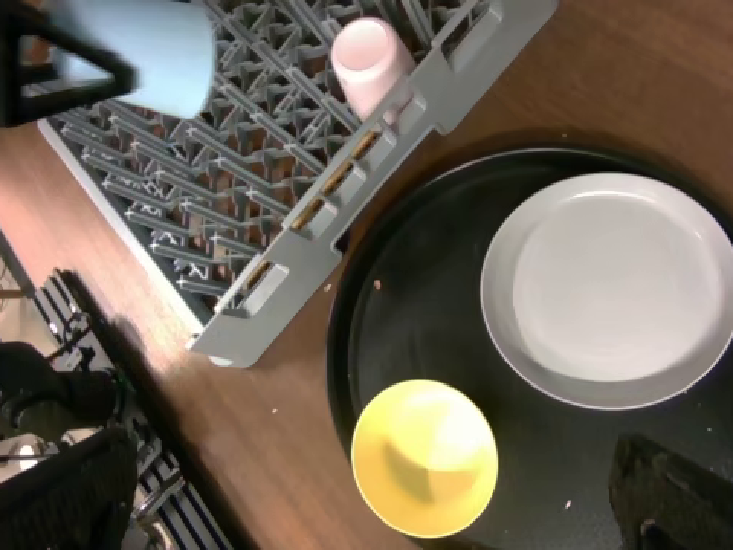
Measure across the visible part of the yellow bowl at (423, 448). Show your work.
Actual size ~ 11.7 cm
Edges: (351, 459), (497, 459)
Size in pixels = 497 - 351 = 146 px
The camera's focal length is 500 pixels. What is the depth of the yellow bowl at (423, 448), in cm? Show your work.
Depth = focal length * actual size / size in pixels = 500 * 11.7 / 146 = 40.1 cm
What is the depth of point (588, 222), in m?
0.415
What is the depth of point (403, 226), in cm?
48.0
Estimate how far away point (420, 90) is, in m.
0.407
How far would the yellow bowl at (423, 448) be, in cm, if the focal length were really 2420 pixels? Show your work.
Depth = focal length * actual size / size in pixels = 2420 * 11.7 / 146 = 193.9 cm
